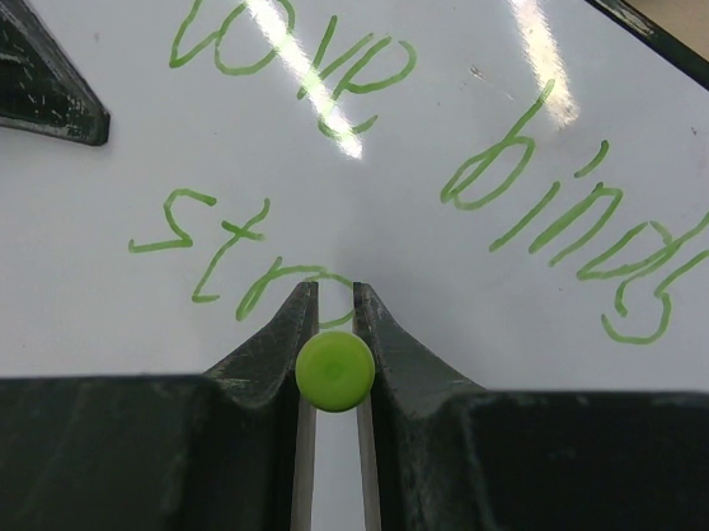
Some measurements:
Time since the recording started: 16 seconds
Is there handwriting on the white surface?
Yes, there is handwriting on the white surface.
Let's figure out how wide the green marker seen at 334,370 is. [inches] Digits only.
0.5
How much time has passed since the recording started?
16 seconds
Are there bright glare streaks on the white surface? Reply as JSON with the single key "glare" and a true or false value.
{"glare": true}
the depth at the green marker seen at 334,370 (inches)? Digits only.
3.3
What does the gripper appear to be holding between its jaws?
It is holding a round-ended green object that looks like a marker.
